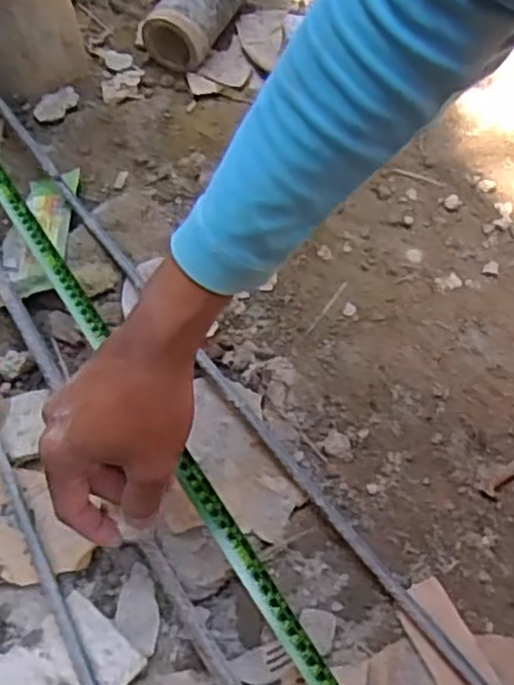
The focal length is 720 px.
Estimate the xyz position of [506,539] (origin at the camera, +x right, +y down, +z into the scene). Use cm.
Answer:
(18.6, 14.5, 53.0)

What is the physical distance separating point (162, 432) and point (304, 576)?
0.20 m

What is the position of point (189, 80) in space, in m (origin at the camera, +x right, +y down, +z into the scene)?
(-0.078, -0.316, 0.855)

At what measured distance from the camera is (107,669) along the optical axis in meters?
0.49

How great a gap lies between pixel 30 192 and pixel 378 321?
0.39 meters

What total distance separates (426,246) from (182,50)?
0.39 metres

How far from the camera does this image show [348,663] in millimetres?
492

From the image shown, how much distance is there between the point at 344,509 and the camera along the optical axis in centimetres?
55.3

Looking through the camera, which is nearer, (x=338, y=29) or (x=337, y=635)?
(x=338, y=29)

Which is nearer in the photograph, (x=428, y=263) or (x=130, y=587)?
(x=130, y=587)

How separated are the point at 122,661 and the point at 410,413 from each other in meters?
0.28

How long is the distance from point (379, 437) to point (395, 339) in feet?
0.33

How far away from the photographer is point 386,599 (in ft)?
1.69

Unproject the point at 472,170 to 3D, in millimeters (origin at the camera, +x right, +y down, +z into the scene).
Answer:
(229, -183, 738)

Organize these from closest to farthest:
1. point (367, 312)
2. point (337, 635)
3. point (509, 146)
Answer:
point (337, 635) < point (367, 312) < point (509, 146)

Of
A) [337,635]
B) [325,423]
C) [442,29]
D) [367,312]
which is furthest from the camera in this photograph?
[367,312]

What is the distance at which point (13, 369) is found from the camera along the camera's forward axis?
65.5 centimetres

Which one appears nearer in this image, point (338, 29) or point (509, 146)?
point (338, 29)

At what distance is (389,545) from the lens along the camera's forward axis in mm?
537

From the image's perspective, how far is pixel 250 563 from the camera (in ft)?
1.53

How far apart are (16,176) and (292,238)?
523 millimetres

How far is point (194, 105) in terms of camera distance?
0.83m

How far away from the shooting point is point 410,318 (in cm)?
65.1
